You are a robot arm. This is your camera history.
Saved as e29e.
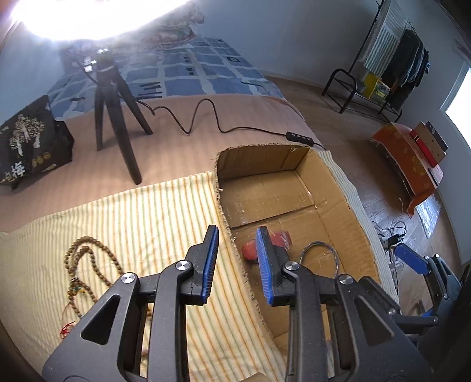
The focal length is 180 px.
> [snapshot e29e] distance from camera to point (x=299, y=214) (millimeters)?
273 millimeters
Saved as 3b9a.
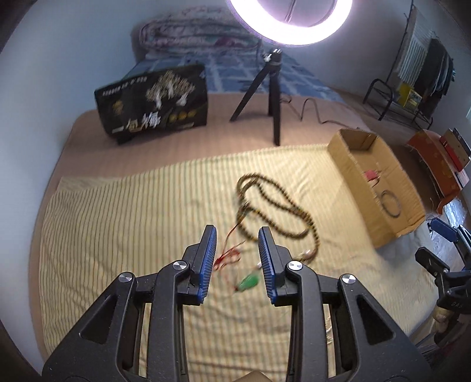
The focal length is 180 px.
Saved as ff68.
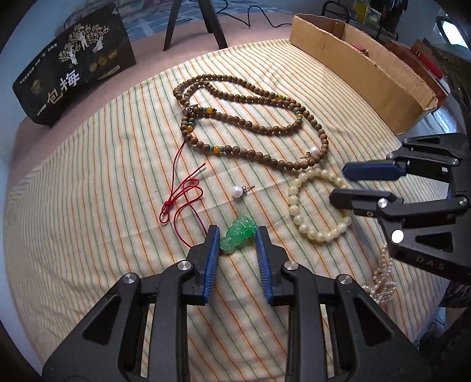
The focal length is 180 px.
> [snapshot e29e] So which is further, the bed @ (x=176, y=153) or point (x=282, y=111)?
point (x=282, y=111)
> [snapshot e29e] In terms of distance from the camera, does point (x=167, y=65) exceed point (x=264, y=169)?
yep
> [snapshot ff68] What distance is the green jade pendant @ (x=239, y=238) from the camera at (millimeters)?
120 millimeters
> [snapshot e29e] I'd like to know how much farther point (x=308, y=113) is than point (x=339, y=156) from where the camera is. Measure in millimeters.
227 millimeters
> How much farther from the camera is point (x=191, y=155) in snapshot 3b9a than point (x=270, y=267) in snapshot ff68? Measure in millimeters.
263 millimeters
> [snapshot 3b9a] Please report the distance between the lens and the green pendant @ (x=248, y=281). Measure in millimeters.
217 millimeters
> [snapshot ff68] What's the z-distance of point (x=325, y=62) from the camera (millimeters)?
210 millimeters
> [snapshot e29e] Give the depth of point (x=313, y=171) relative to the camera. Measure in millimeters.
287 millimeters
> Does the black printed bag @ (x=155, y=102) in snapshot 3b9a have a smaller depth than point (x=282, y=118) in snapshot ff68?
nope
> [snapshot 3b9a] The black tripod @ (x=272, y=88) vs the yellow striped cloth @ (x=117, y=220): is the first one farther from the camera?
yep
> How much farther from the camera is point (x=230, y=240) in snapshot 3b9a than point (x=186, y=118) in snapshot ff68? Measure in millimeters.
89 millimeters
